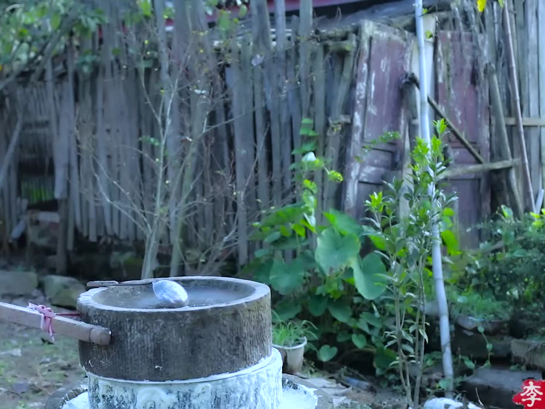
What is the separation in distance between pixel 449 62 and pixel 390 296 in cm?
243

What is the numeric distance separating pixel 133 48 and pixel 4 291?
2711mm

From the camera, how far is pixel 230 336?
2.52 meters

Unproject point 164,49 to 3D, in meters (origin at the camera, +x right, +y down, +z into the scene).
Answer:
(-0.87, -1.25, 5.60)

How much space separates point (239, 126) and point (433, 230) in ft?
6.38

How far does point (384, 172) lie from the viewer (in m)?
5.60

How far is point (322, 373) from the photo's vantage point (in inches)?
200

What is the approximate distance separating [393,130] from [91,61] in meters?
2.99

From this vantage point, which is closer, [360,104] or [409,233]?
[409,233]

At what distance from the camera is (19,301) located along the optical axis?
6.63m

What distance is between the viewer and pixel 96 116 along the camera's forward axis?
673cm

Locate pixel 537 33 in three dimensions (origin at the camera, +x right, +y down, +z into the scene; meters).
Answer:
(2.41, -1.56, 6.44)

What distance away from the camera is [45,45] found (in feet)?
23.4

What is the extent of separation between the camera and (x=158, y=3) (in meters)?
5.70

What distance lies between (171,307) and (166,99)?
3.12m

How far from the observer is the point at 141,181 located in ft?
19.7

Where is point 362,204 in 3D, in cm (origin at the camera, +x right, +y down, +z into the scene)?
(70, 0, 548)

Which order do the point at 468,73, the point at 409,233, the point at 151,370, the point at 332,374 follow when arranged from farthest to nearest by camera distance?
the point at 468,73
the point at 332,374
the point at 409,233
the point at 151,370

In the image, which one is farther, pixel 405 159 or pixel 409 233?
pixel 405 159

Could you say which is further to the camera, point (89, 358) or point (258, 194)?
point (258, 194)

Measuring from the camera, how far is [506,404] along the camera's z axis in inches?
180

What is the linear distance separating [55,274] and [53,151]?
1.34 metres

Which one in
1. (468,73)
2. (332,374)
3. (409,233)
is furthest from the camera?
(468,73)
